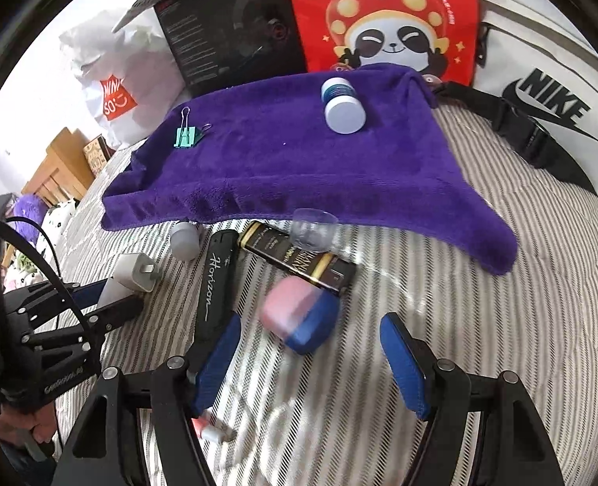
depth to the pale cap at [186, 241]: 16 cm
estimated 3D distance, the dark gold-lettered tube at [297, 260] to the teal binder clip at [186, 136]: 24 cm
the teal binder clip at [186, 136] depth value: 26 cm
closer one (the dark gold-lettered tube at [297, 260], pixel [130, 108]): the dark gold-lettered tube at [297, 260]
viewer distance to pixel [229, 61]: 28 cm
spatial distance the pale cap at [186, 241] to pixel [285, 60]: 29 cm
